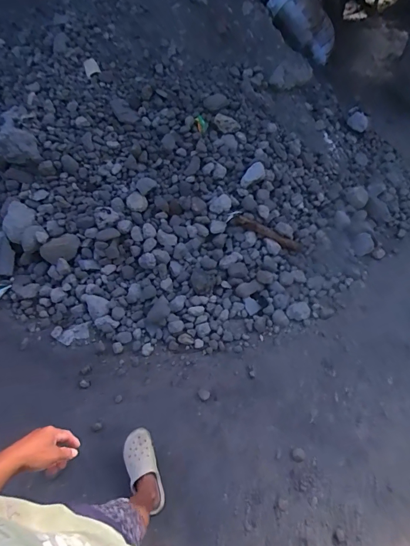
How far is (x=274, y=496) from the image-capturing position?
4.085 ft

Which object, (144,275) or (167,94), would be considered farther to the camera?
(167,94)

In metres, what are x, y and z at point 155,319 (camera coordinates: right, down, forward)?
(-0.225, 0.212, 1.636)

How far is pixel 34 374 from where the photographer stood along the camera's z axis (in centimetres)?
153.0

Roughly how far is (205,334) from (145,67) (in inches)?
61.11

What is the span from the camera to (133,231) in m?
1.739

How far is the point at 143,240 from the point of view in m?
1.759

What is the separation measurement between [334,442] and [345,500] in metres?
0.182

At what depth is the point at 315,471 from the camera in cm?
128.7

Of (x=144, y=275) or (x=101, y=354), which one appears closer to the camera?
(x=101, y=354)

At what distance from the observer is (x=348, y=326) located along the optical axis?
1.663 meters

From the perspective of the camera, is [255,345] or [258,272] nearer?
[255,345]

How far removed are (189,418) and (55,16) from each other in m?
2.174

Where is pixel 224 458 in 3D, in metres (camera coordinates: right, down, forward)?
(0.072, 0.677, 1.303)

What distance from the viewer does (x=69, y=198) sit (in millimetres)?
1861

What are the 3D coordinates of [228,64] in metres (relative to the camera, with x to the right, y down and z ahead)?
(0.146, -1.274, 2.182)

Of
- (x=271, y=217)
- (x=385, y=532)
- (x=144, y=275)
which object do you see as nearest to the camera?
(x=385, y=532)

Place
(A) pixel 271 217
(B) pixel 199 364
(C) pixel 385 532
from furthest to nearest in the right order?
(A) pixel 271 217
(B) pixel 199 364
(C) pixel 385 532

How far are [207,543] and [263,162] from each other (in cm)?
174.5

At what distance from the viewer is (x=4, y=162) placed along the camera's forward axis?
6.070 feet

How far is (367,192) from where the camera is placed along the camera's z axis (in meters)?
2.185

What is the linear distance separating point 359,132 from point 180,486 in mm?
2433

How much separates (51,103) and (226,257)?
118.9 centimetres
